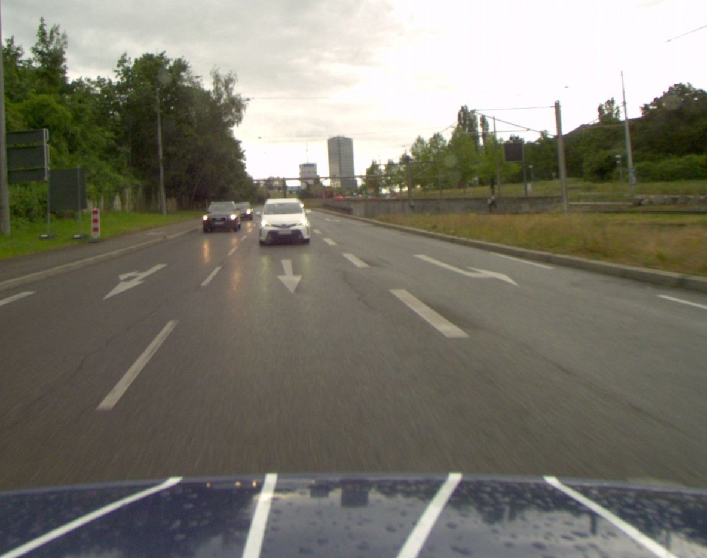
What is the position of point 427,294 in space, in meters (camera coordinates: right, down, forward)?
(1.15, 0.22, 9.76)

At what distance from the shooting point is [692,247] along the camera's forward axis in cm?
1100

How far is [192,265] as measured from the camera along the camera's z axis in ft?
45.7

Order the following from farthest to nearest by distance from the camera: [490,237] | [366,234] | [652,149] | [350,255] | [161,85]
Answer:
[652,149], [161,85], [366,234], [490,237], [350,255]

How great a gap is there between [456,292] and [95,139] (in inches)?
1492

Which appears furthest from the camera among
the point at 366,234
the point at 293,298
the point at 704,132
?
the point at 704,132

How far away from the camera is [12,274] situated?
11.8 meters

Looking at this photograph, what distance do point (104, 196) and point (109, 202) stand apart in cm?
92

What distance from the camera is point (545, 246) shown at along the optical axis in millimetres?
14547

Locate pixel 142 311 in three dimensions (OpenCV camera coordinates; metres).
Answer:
(-3.34, 0.51, 8.21)

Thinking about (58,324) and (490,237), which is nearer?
(58,324)

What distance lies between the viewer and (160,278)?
455 inches

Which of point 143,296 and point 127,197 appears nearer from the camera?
point 143,296

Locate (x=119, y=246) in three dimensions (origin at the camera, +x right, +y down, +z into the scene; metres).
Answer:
(-8.55, -1.12, 18.53)

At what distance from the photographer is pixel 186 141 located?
46917 mm

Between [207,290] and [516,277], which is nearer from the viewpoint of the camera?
[207,290]

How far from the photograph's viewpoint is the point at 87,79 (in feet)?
154

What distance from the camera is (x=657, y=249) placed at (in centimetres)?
1145

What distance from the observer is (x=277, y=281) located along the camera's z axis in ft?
35.4

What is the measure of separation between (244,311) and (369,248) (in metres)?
10.3

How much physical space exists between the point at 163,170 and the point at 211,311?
1629 inches

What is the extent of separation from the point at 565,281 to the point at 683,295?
2.15 m

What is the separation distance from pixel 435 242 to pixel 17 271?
1306 cm
